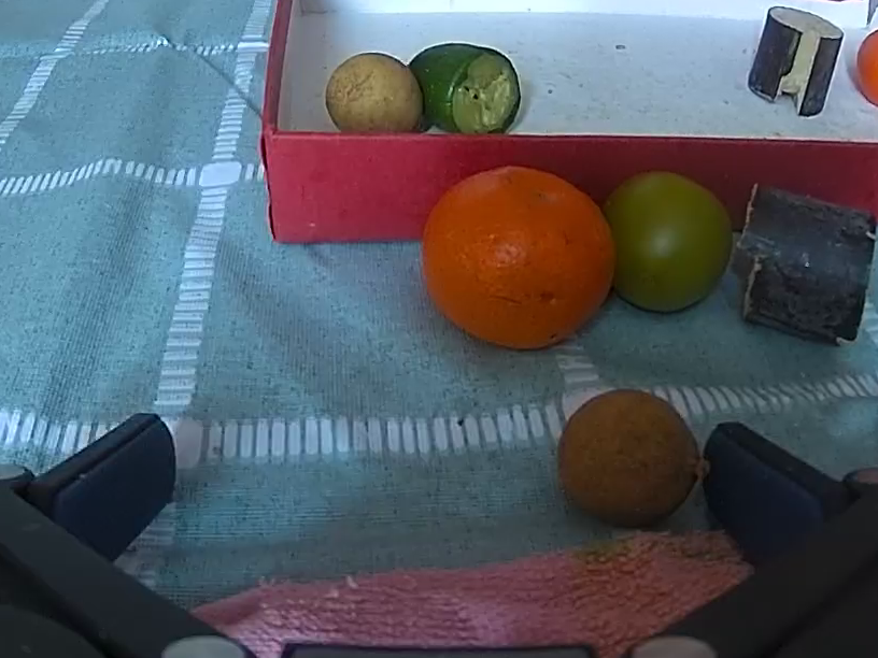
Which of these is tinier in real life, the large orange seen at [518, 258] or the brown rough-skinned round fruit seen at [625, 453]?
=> brown rough-skinned round fruit
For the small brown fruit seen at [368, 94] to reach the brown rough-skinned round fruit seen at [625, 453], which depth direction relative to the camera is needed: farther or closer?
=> closer
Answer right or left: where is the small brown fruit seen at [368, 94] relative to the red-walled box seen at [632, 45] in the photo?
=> left
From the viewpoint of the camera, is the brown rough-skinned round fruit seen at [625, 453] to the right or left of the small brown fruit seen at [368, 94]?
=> right
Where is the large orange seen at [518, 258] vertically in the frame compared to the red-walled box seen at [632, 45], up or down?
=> down
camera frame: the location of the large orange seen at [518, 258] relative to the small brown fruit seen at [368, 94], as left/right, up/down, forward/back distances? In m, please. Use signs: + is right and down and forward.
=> 0.038, 0.047, -0.072
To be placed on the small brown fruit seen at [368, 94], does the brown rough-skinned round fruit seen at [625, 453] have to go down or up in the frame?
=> up
